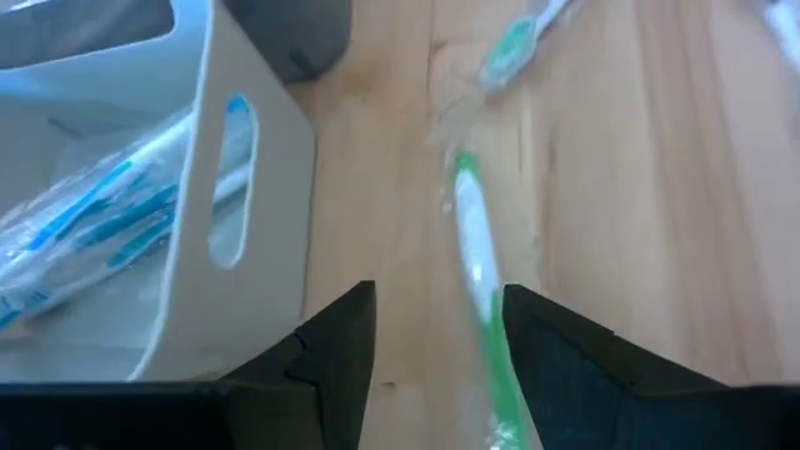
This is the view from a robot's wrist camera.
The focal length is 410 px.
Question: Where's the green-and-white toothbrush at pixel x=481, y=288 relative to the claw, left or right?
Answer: Should be right.

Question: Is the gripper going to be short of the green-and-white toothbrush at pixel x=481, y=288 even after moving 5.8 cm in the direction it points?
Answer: no

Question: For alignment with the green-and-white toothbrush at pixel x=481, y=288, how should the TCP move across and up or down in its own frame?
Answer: It's 2.1 cm right and 2.1 cm down in the gripper's frame.

